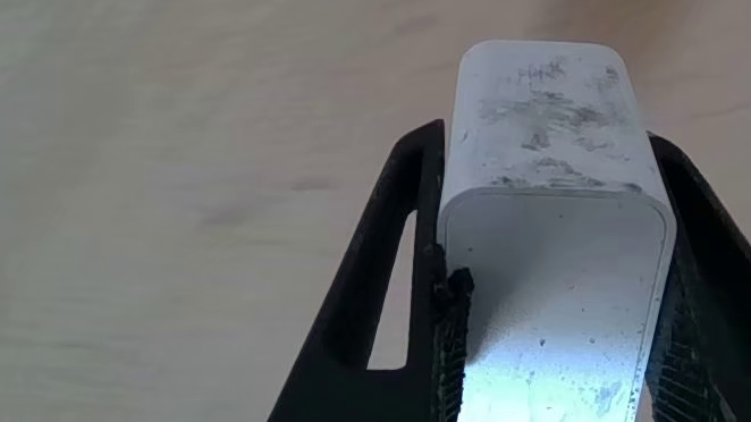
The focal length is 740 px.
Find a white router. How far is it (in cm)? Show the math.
Position in the image: (556, 216)
Opposite edges: (469, 269), (668, 269)
Apparent span = 668 − 469 = 199 px
Real span ≈ 2.5 cm
Distance = focal length × real span / apparent span = 740 × 2.5 / 199 = 9.3 cm
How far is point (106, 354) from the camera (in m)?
0.164
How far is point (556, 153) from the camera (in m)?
0.095
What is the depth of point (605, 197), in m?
0.088
